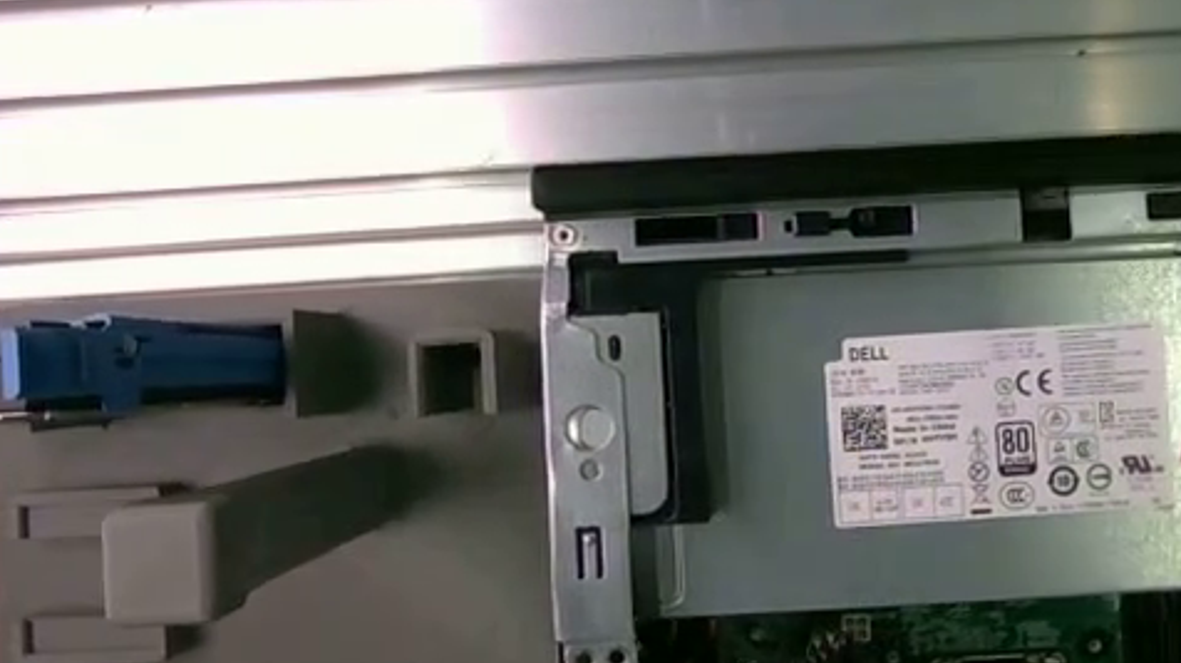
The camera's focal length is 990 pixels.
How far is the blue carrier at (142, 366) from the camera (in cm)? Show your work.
True span ≈ 2.3 cm
Edges: (139, 318), (145, 405)
Apparent span = sqrt((145 - 139)^2 + (405 - 318)^2) = 87 px
Depth = focal length * true span / apparent span = 990 * 2.3 / 87 = 26.2 cm
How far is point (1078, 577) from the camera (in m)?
0.220
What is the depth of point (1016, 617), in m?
0.361
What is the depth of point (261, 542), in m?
0.263
